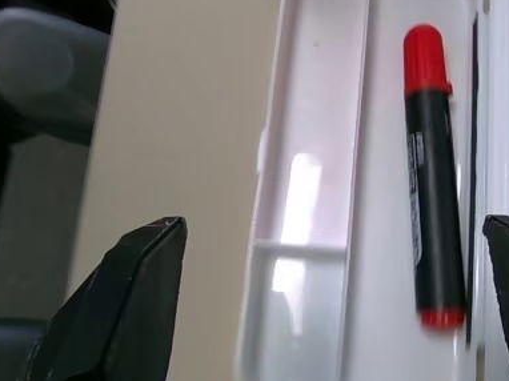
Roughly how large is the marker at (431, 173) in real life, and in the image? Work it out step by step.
Actual size ≈ 12.7 cm
Opposite edges: (421, 26), (443, 331)
Size in pixels = √((443 - 421)² + (331 - 26)²) = 306 px
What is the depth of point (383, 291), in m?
0.20
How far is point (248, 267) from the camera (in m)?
0.21
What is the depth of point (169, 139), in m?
0.23
